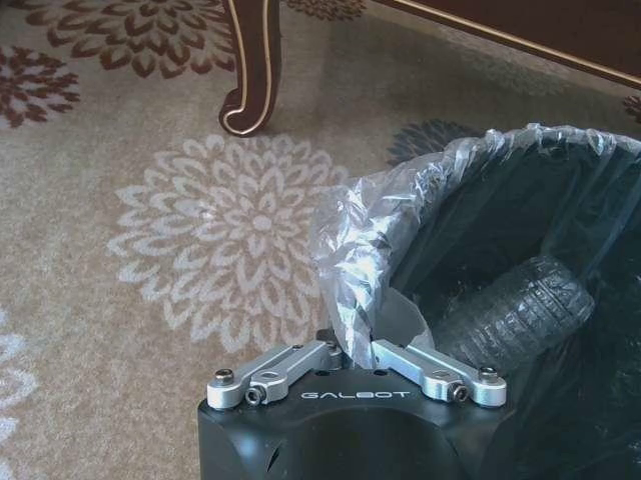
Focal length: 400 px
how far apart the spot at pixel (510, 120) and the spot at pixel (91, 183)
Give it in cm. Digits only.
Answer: 98.2
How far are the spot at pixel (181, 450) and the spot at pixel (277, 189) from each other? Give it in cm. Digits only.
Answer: 43.1
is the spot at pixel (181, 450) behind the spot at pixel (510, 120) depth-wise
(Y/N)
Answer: N
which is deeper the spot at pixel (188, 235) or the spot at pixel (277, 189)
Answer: spot at pixel (277, 189)
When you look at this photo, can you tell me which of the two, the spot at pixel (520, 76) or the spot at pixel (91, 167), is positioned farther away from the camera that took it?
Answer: spot at pixel (520, 76)
